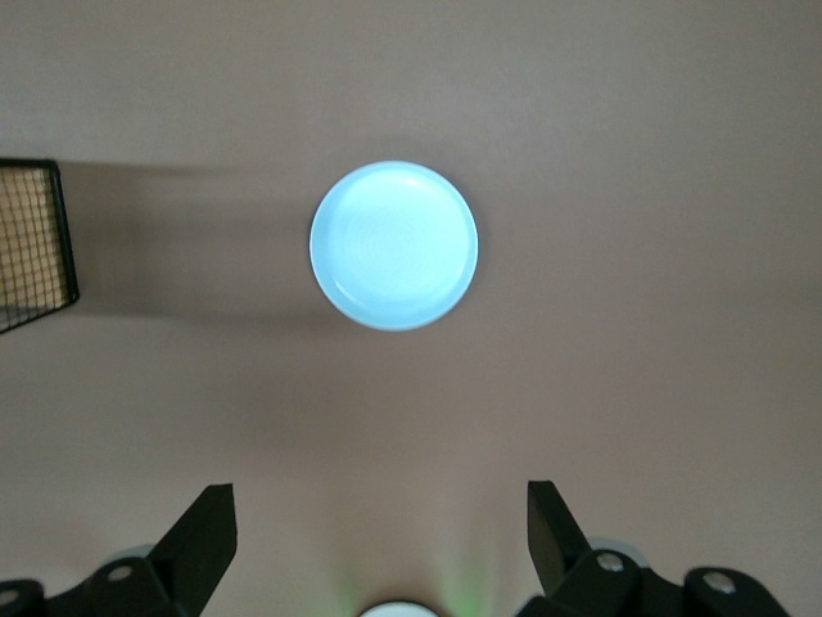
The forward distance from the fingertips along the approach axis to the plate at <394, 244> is sixteen inches.
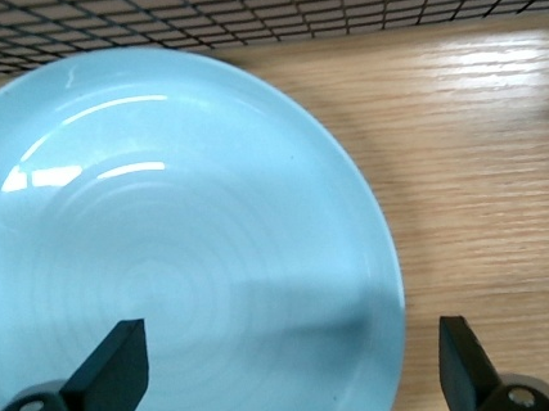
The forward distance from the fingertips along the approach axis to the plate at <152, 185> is one inch.
